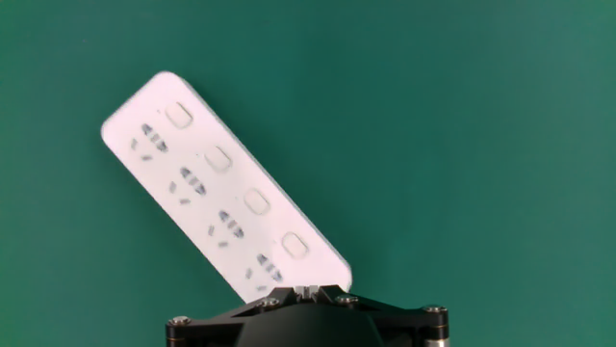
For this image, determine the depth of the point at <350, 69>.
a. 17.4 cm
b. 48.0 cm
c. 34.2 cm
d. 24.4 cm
c.
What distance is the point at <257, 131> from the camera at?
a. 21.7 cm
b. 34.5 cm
b.
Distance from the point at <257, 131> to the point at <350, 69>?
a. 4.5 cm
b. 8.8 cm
b.
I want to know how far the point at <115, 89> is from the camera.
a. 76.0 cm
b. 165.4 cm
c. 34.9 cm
c.
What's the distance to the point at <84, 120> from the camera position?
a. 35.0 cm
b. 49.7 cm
a.
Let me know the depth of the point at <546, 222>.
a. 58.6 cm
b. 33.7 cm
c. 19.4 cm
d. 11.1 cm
b.
